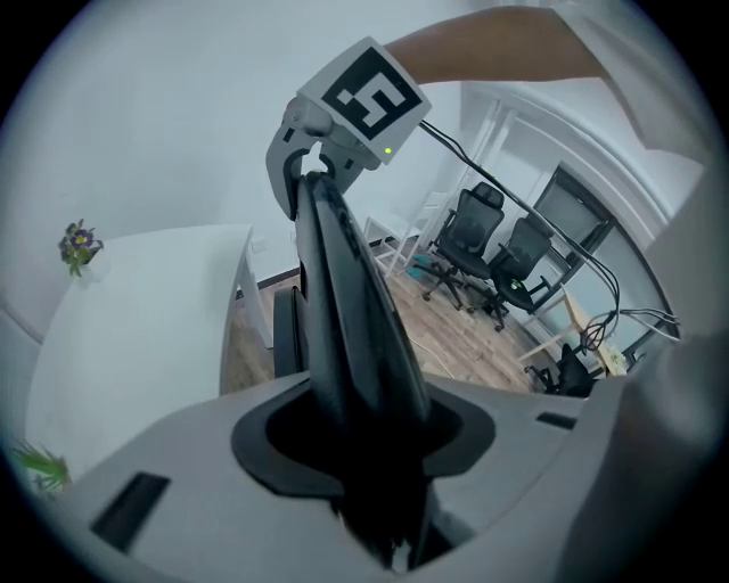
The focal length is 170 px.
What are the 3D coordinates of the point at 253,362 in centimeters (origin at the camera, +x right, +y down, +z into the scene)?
(-61.7, 42.0, 82.7)

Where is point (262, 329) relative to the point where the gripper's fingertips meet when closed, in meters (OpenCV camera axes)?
(-0.495, 0.147, 0.642)

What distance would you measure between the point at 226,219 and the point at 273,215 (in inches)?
10.45

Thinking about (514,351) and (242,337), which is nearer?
(242,337)

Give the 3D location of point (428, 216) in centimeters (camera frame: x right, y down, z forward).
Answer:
(55.8, -60.8, 133.9)

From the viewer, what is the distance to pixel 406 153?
121.6 centimetres

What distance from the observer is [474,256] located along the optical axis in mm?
1461

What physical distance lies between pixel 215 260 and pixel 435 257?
2.326 metres

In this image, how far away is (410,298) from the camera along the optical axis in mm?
1540

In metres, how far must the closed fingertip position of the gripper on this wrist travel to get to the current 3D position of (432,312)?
1.537

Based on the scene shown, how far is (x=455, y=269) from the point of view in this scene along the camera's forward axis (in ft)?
4.955

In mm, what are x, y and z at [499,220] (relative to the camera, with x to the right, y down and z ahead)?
(1435, -718, 1453)

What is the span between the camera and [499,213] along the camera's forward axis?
1.440 m

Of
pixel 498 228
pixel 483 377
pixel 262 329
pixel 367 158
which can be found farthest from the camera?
pixel 498 228

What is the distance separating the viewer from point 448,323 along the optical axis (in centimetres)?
146.1

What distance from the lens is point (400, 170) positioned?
133.0cm

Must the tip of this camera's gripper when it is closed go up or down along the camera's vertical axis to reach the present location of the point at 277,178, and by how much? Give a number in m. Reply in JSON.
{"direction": "up", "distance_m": 0.157}

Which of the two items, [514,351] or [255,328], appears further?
[514,351]

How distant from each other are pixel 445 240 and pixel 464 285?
713 millimetres

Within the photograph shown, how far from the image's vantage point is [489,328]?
1.583 metres

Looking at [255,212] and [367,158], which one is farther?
[255,212]

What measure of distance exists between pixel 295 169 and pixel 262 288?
4.002ft

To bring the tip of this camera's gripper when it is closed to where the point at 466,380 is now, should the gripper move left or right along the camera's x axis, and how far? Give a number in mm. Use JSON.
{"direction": "right", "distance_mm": 790}

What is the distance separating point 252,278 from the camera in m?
0.520

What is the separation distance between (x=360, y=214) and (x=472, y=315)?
151.9 cm

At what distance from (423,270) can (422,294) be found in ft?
1.002

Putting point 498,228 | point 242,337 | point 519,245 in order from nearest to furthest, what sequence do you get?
point 242,337
point 519,245
point 498,228
